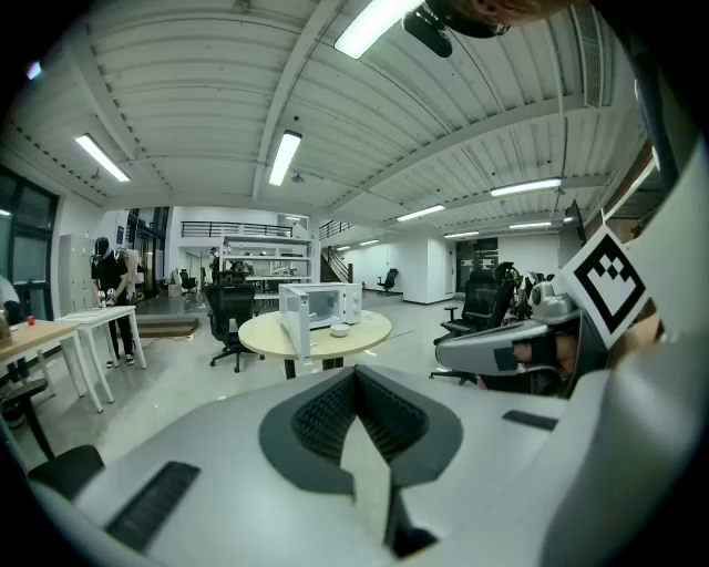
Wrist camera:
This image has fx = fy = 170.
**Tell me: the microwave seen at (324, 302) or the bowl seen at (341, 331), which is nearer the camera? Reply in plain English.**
I'd say the bowl.

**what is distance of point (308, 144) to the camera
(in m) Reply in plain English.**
The depth is 1.92 meters.

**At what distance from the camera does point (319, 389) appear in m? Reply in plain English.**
0.07 meters.

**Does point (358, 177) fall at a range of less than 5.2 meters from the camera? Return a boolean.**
true

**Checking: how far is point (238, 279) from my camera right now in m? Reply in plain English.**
It's 1.56 meters away.

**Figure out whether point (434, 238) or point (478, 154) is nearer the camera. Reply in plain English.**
Pretty sure it's point (478, 154).

